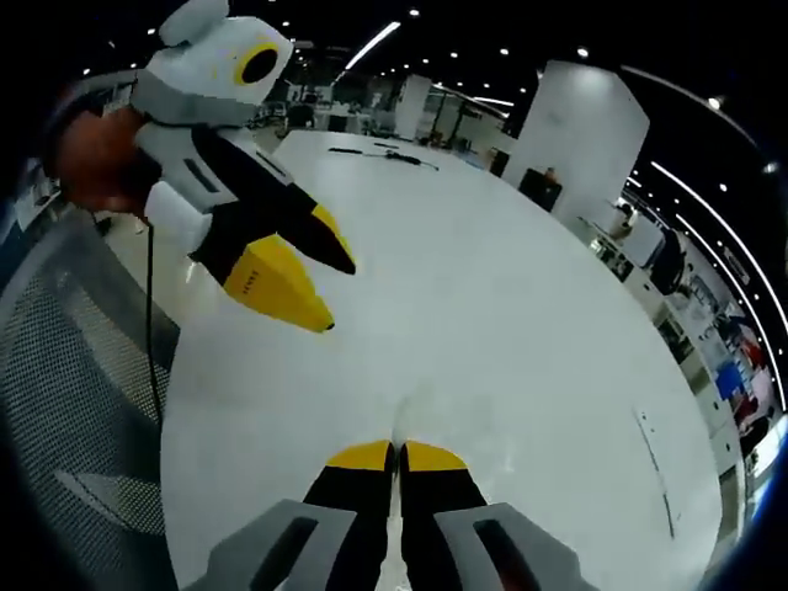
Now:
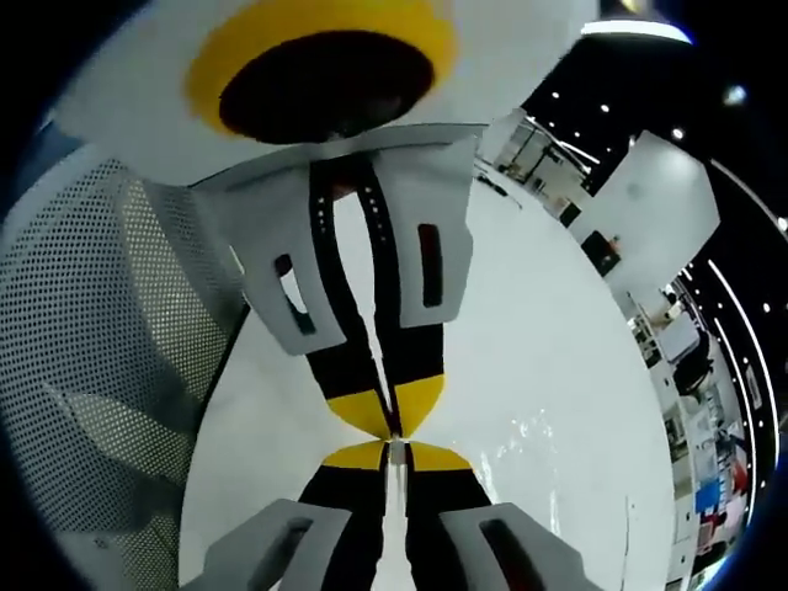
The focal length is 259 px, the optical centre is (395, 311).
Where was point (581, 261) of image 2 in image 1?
[523, 204]
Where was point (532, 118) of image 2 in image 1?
[439, 84]
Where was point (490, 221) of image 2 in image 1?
[408, 192]
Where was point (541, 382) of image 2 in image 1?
[489, 325]
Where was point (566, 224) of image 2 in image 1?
[499, 173]
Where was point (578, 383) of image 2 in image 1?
[536, 314]
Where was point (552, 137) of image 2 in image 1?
[463, 96]
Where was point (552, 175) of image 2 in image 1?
[475, 131]
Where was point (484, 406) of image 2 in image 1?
[427, 365]
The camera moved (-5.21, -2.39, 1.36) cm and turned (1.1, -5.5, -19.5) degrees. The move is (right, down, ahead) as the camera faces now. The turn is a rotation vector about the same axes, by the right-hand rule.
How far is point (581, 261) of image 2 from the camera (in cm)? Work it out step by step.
Same point in image 1: (523, 204)
Lens distortion: too large to triangulate
Depth ≈ 90.0 cm
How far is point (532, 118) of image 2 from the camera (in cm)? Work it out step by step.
Same point in image 1: (439, 84)
Lens distortion: too large to triangulate
Depth ≈ 353.1 cm
